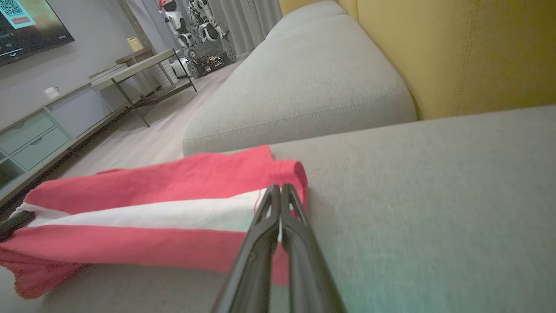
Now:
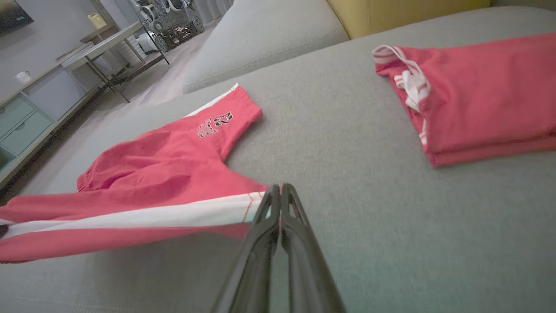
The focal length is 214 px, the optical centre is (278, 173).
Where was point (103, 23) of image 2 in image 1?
[140, 47]
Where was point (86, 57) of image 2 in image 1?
[112, 79]
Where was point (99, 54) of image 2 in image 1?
[128, 76]
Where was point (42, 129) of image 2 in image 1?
[58, 146]
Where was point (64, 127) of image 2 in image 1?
[85, 143]
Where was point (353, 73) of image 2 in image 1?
[514, 261]
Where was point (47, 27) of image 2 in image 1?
[85, 46]
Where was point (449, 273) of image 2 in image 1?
out of view
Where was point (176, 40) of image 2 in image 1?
[208, 68]
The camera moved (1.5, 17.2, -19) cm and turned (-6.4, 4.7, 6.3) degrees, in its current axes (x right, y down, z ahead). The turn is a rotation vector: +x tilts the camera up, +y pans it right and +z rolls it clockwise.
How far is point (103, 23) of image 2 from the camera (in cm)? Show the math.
Match in image 1: (140, 47)
Lens distortion: too large to triangulate
Depth ~ 242.4 cm
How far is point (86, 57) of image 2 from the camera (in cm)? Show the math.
Match in image 1: (112, 79)
Lens distortion: too large to triangulate
Depth ~ 164.4 cm
